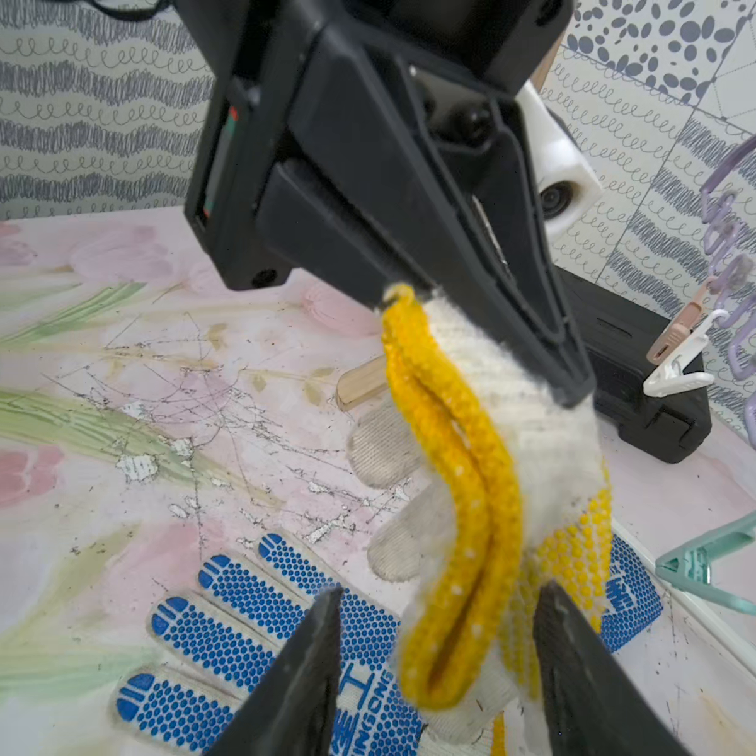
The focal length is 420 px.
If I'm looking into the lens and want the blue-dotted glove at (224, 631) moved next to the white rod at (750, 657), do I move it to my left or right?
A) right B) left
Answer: B
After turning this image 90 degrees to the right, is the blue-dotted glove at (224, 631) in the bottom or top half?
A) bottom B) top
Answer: B
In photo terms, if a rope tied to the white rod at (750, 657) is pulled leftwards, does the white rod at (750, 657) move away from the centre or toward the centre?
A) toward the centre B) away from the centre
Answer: A
